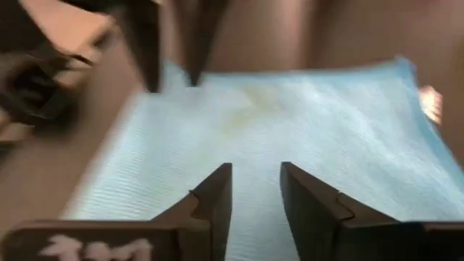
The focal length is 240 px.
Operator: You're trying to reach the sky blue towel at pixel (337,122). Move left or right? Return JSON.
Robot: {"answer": "right"}
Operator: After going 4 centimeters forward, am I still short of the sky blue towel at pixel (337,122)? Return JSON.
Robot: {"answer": true}
